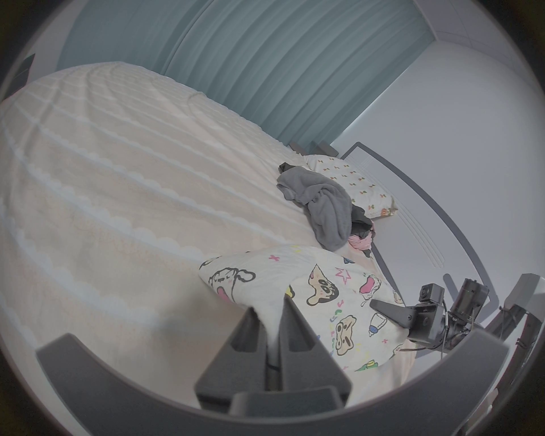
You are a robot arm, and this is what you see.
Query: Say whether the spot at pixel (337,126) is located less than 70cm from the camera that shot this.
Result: No
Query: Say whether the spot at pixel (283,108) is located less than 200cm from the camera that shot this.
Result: Yes
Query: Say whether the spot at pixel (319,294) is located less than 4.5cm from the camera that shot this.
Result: No
